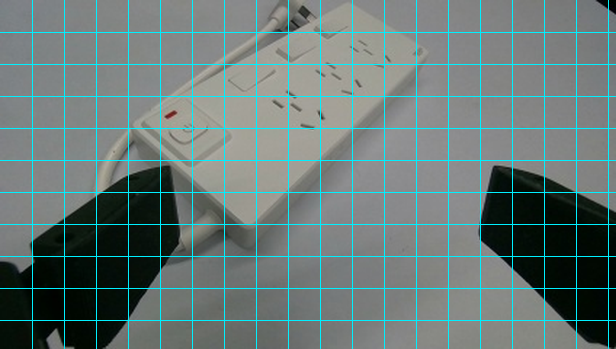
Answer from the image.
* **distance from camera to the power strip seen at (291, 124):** 181 millimetres.
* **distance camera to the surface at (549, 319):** 176 millimetres.
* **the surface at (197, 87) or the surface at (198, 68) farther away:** The surface at (198, 68).
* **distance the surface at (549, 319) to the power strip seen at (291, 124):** 183 millimetres.
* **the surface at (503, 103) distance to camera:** 278 millimetres.
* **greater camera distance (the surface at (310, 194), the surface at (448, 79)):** The surface at (448, 79).
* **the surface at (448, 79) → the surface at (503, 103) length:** 53 millimetres.
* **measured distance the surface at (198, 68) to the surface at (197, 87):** 52 millimetres.
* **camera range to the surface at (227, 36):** 251 millimetres.
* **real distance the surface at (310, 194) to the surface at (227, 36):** 153 millimetres.
